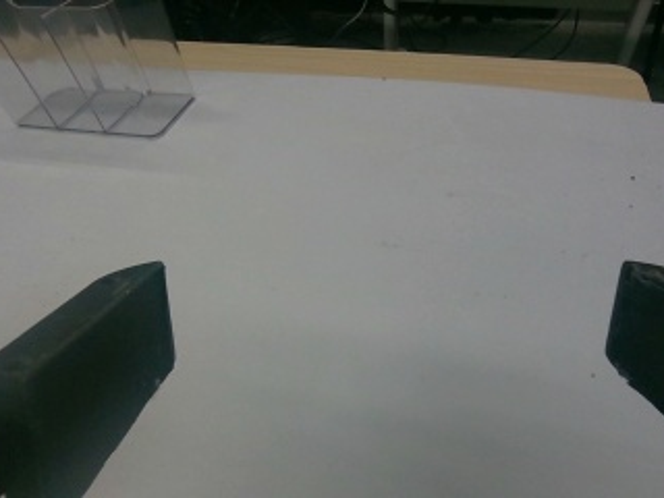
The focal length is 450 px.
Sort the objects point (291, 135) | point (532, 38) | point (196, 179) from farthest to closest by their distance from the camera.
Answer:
point (532, 38), point (291, 135), point (196, 179)

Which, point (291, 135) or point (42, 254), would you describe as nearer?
point (42, 254)

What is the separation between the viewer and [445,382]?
6.97 inches

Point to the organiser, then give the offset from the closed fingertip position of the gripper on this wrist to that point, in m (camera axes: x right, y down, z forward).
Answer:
[79,63], offset (-0.171, -0.123, 0.174)

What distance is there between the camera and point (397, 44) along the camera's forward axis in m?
1.52

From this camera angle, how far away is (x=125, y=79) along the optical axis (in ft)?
0.94

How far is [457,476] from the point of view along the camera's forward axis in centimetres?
15.4

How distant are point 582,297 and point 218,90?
29.5cm

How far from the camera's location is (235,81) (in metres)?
0.36

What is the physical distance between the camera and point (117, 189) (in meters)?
0.28

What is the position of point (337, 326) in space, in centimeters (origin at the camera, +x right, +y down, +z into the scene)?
(0.2, 3.4, 20.0)

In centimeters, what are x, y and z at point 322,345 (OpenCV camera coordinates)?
(-0.4, 4.1, 19.4)

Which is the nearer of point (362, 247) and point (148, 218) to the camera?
point (362, 247)

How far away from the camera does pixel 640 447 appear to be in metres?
0.15

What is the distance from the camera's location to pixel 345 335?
0.20 m

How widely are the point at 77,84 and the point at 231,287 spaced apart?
190 mm

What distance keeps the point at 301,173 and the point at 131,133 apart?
137mm
